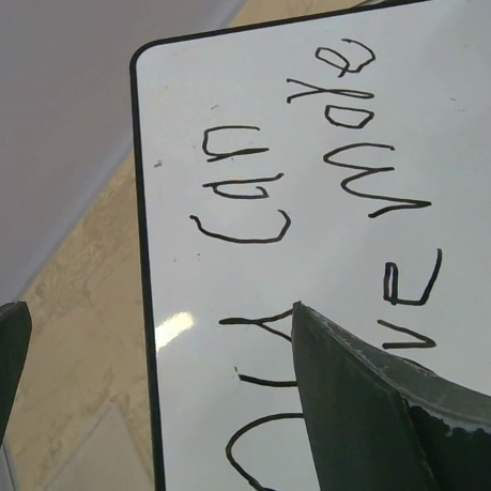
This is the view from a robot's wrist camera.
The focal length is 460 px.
remaining stroke from the fingertips to the whiteboard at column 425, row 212:
4.7 in
the whiteboard lateral side vs the fingertips:
right
